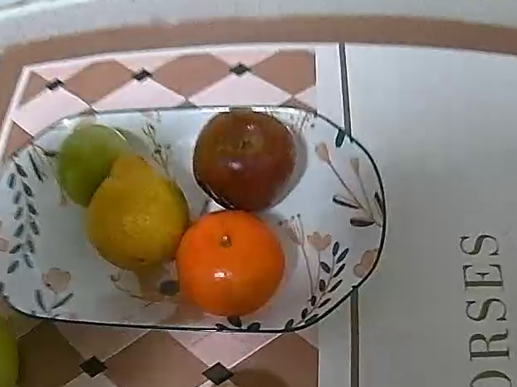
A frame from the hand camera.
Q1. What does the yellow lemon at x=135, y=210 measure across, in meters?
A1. About 0.058 meters.

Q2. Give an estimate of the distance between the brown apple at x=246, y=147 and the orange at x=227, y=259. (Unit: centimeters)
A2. Around 6.8 centimeters.

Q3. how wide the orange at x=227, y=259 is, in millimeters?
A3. The orange at x=227, y=259: about 60 millimeters.

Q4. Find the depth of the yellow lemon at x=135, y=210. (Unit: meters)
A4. About 0.282 meters from the camera.

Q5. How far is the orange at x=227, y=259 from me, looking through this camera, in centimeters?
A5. The camera is 27.6 centimeters from the orange at x=227, y=259.

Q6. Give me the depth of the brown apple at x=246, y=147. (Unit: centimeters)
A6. Somewhere near 29.3 centimeters.

